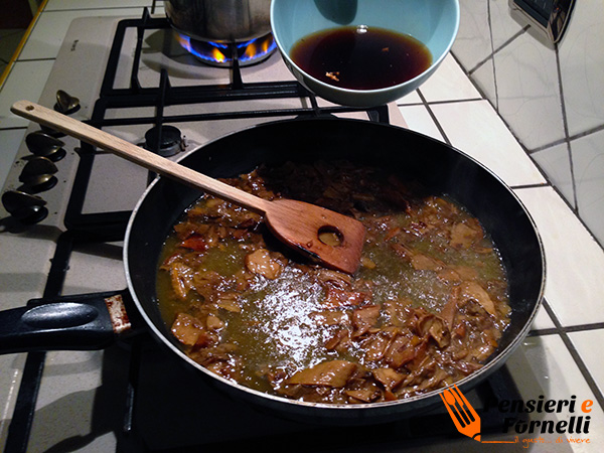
Need to know how long the wooden spoon is before moving on. A rough figure will do.
About 0.31 meters.
If you measured the wooden spoon handle at [136, 153] with a tape, what would you get along its longest side? A rough figure will do.
Around 0.21 meters, longest side.
Need depth of the wooden spoon handle at [136, 153] from the camera. A rough figure will do.
0.50 meters, roughly.
How far back from the lens is the wooden spoon? A rough figure will do.
0.54 meters, roughly.
